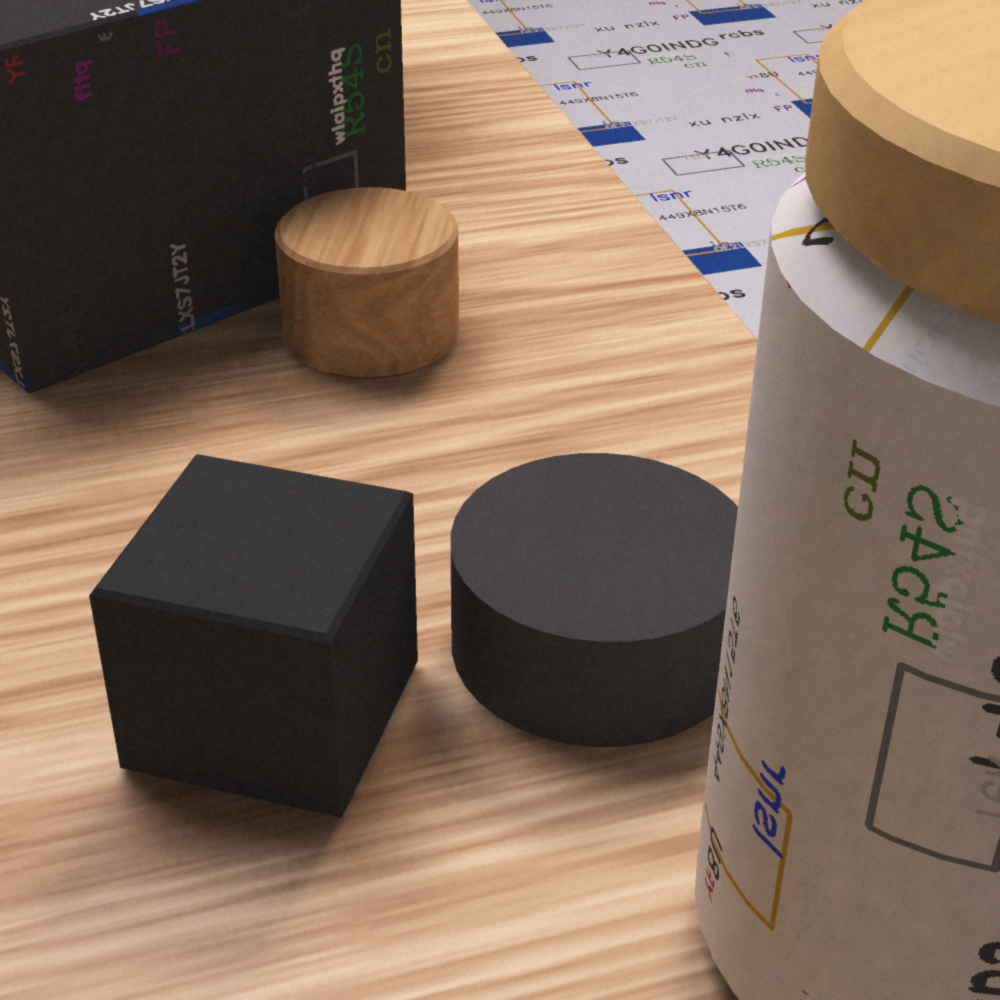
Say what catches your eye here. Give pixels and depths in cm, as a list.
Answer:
- cylinder [368,281]: 32.0 cm
- cube [260,632]: 22.0 cm

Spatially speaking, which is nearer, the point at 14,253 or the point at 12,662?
the point at 12,662

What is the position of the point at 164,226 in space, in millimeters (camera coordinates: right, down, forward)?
(-67, -54, 330)

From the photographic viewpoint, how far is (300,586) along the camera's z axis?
0.226m

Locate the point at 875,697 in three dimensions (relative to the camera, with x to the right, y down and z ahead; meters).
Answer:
(0.037, 0.020, 0.165)

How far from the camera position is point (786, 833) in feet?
0.607

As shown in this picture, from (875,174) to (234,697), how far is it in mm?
124

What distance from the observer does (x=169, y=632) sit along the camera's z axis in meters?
0.225

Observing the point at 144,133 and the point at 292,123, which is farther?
the point at 292,123

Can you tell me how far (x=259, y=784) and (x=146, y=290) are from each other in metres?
0.132

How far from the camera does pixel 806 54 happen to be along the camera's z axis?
2.079 metres

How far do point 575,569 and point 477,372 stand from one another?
0.308 feet

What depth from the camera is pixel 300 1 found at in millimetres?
327

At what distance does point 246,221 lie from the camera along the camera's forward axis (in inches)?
13.51

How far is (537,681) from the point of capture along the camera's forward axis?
0.806 ft

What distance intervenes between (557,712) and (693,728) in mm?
22

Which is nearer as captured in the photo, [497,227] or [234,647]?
[234,647]

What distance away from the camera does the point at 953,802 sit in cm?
16.6
